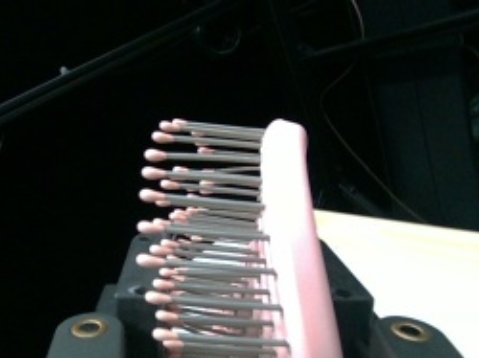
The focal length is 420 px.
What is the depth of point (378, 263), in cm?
45.5
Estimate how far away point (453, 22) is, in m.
0.909
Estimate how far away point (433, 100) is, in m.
1.115
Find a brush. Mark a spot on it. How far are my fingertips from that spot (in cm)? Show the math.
Where the fingertips would meet: pixel (216, 253), depth ~ 11.2 cm
Brush: pixel (248, 335), depth ~ 7.6 cm
Ahead = object depth - fingertip depth = 7.6 - 11.2 = -3.6 cm
Right of the fingertips ~ 0.3 cm
Down from the fingertips ~ 1.3 cm
Straight-line distance = sqrt(ahead**2 + right**2 + down**2) = sqrt((-3.6)**2 + 0.3**2 + 1.3**2) = 3.8 cm
